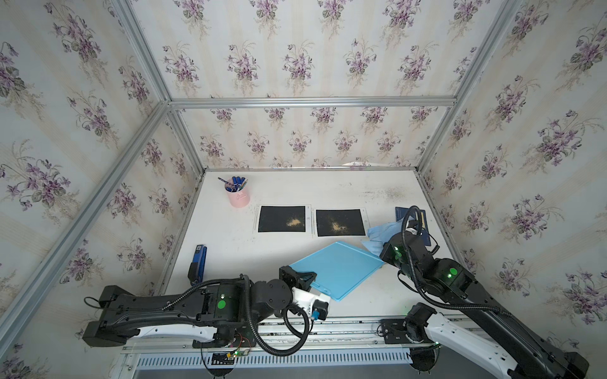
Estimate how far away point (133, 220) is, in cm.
79.5
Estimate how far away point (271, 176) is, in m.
1.25
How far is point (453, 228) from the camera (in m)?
1.04
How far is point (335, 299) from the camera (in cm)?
53.9
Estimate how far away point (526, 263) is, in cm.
71.7
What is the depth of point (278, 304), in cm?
43.8
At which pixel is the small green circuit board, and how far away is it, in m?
(237, 353), 0.711 m
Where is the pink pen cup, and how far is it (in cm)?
(240, 198), 101.9 cm
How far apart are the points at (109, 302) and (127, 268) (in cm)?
30.1
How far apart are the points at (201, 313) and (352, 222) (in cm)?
71.6
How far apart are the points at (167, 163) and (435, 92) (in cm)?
117.1
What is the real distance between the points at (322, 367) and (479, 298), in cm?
48.7
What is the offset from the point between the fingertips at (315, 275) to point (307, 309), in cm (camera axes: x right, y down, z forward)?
-2.4, 2.7, -12.8
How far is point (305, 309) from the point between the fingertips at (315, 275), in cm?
13.3
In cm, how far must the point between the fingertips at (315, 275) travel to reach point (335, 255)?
14.2
